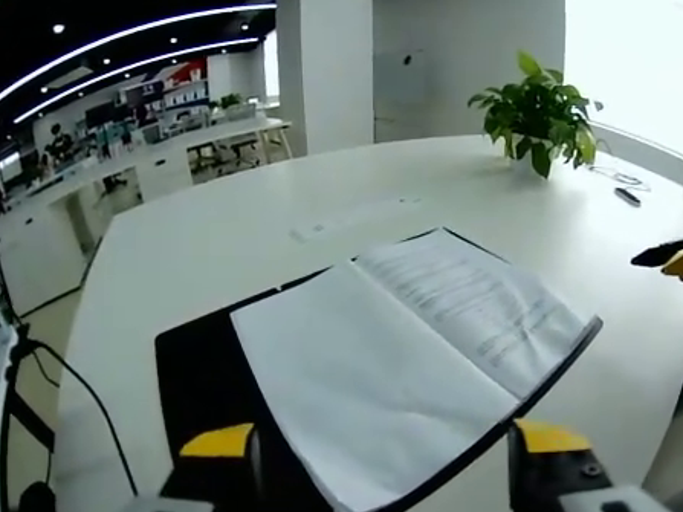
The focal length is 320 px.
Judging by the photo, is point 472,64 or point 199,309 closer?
point 199,309

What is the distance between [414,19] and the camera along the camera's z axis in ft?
8.867

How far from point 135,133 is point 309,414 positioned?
10.987ft

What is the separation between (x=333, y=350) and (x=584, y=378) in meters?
0.271

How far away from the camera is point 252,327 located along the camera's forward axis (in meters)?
0.369

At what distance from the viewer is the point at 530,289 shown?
1.197ft

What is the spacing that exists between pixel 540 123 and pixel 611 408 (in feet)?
2.513

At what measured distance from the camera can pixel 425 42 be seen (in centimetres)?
271.4

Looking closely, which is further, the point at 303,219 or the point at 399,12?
the point at 399,12

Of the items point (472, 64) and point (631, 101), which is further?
point (472, 64)

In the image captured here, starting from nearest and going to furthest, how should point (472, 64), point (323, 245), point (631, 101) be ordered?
1. point (323, 245)
2. point (631, 101)
3. point (472, 64)

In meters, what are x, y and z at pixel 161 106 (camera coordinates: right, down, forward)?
(-2.846, -2.333, 4.039)

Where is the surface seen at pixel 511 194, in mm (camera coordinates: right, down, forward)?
(402, -155, 691)

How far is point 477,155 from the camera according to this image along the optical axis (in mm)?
1051

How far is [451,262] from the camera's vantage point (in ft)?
1.450

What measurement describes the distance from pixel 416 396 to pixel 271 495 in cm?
15.4

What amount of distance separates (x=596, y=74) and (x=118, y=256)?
9.260ft

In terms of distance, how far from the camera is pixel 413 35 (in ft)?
9.213

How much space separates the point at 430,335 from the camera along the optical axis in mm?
322

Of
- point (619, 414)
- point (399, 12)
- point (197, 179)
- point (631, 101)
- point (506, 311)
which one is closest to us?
point (619, 414)

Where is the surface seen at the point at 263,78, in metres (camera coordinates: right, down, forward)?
(-1.819, -3.914, 6.234)

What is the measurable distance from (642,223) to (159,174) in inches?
100.50

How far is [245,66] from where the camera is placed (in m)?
5.928
